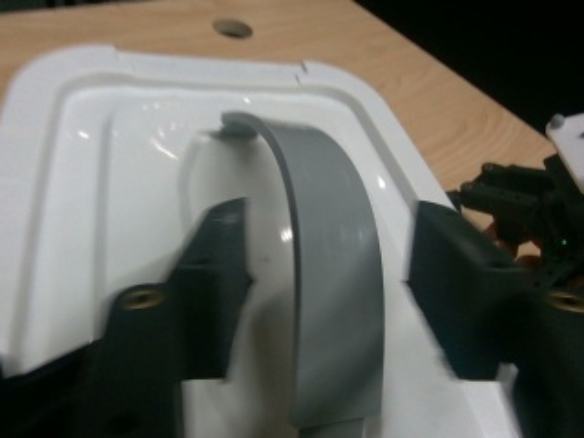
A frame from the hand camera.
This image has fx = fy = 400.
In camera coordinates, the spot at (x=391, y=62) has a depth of 53.1 cm.
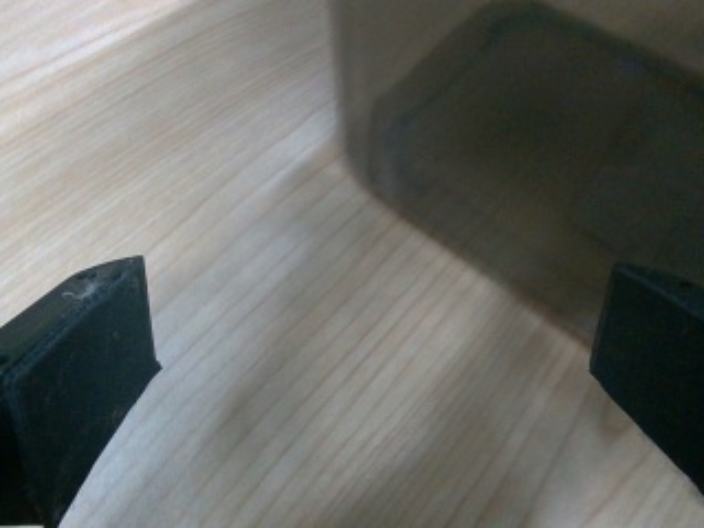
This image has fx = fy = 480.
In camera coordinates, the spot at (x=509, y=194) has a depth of 15.6 cm.
